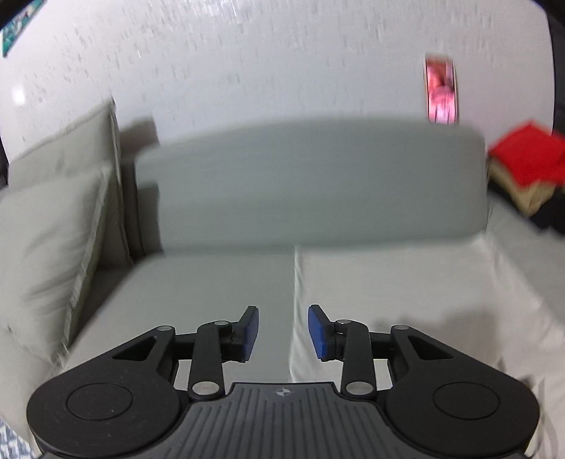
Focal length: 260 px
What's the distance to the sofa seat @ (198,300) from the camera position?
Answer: 45.7 cm
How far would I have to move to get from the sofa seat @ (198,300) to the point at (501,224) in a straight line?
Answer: 65.1 cm
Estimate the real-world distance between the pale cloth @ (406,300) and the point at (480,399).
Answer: 36.7 cm
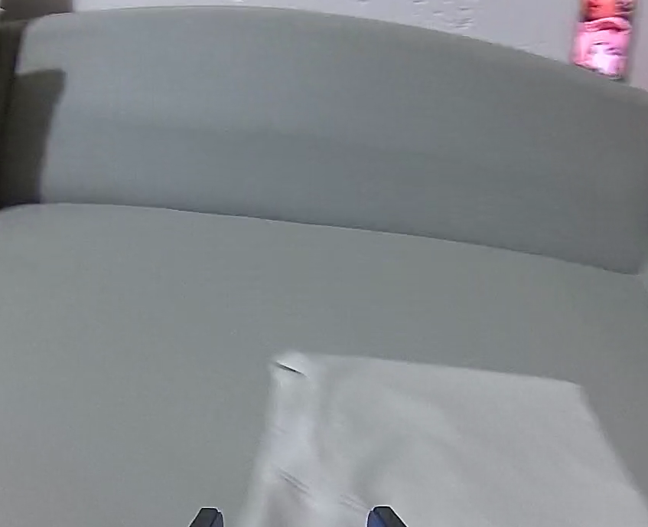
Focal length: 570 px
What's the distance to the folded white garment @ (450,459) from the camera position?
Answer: 31.2 cm
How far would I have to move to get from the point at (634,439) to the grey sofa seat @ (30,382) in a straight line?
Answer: 42.7 cm
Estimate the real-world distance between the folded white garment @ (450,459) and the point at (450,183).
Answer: 42.0 cm
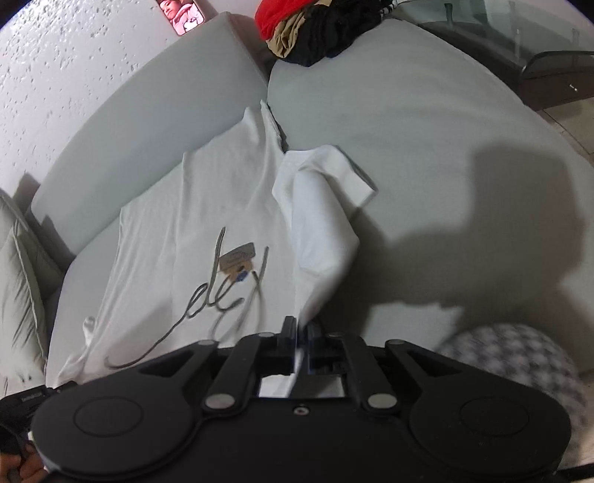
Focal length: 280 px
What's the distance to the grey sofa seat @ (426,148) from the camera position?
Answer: 20.9 cm
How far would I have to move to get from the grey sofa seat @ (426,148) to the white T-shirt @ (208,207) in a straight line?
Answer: 33.4 cm
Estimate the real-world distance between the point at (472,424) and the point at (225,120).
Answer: 62.5 cm
